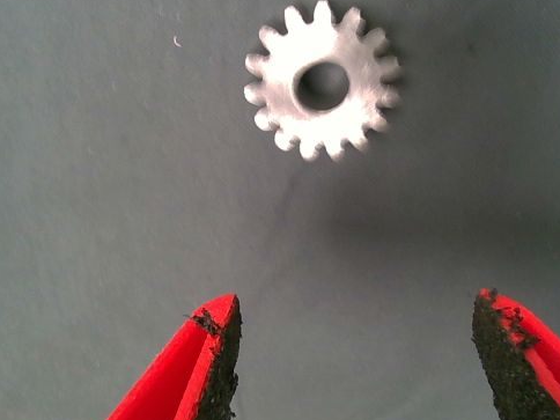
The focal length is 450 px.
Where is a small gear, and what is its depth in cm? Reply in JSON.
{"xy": [321, 42], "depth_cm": 11.5}
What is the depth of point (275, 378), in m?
0.21
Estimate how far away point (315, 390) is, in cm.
21.3
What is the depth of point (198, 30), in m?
0.14
